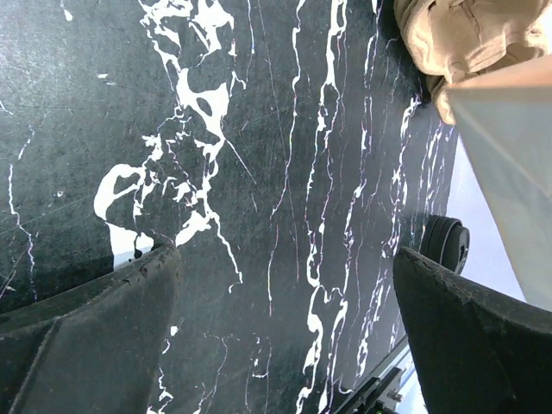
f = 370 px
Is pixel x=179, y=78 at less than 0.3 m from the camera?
yes
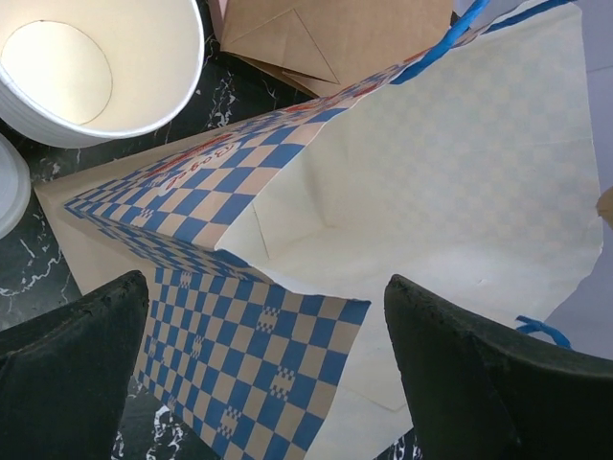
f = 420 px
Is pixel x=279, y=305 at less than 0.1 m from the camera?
no
